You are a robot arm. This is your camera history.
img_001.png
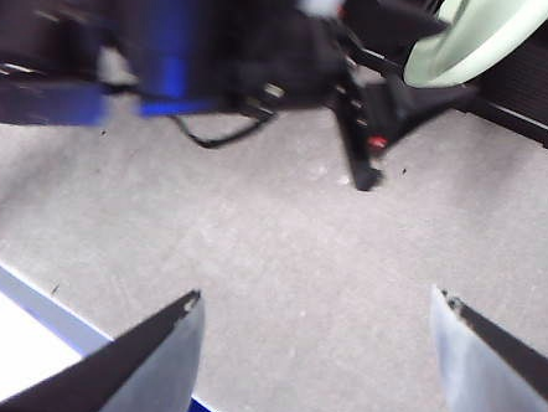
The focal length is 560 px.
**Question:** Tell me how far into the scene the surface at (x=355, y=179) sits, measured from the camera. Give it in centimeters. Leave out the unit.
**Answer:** 34.3

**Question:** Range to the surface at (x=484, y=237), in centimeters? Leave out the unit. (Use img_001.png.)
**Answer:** 45.7

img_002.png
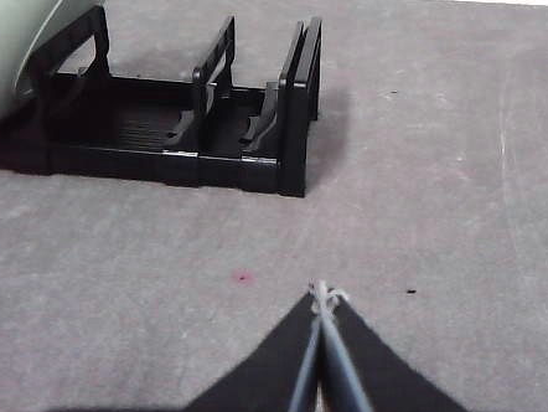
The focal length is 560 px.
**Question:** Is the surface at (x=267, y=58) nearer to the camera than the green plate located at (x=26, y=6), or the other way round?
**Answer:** green plate located at (x=26, y=6)

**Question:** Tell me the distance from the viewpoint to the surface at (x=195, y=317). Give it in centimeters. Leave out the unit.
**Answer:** 27.8

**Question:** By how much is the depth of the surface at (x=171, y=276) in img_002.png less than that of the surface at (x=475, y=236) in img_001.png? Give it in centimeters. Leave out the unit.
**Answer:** 15.8

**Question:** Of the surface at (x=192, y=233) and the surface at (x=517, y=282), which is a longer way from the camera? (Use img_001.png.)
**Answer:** surface at (x=192, y=233)

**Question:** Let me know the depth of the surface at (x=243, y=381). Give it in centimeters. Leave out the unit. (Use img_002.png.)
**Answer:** 8.8

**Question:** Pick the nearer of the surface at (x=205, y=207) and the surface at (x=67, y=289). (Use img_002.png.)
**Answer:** surface at (x=67, y=289)

